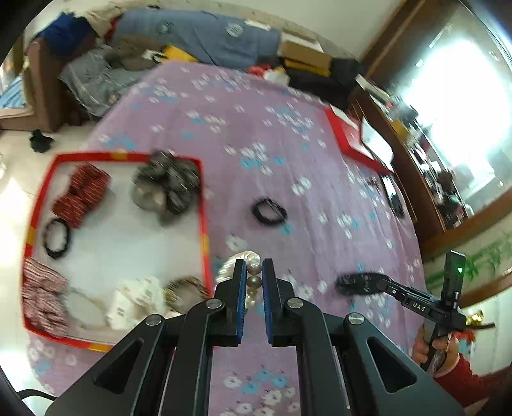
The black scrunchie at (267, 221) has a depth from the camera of 31 centimeters.
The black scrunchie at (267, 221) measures 6 centimeters across.
